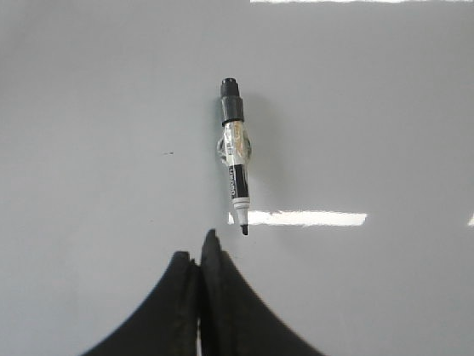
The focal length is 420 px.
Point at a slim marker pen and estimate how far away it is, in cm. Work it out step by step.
Pixel: (234, 153)
Edge pixels: (234, 78), (234, 218)
Apparent size = 218 - 78 = 140 px
Physical size ≈ 12.2 cm
Depth = focal length · physical size / apparent size = 420 · 12.2 / 140 = 36.6 cm
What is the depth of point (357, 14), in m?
0.397
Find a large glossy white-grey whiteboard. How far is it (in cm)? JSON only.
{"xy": [57, 170], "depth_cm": 37.2}
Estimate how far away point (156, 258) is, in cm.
36.2
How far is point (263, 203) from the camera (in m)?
0.369
